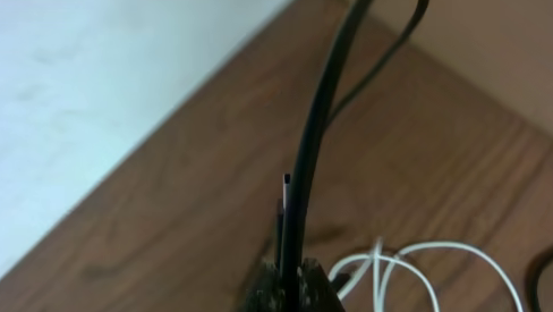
How far back from the lens is the spot at (85, 163)? In centimeters, please.
=> about 37.5 centimeters
I'd like to know the distance between the spot at (85, 163) and the spot at (482, 208). In centimeters, please.
=> about 37.3 centimeters
Depth to the spot at (6, 86), please. In centimeters, please.
=> about 27.4 centimeters
Camera distance of the spot at (544, 256)? In centimeters, please.
=> about 27.5 centimeters
Depth-wise, how much farther is the spot at (274, 106) than the spot at (482, 208)? In centimeters, please.
=> about 8.3 centimeters
Depth of the spot at (316, 61) from the viewer? In centimeters, please.
=> about 38.6 centimeters
The spot at (103, 211): more than 65 centimeters from the lens or not?
=> no
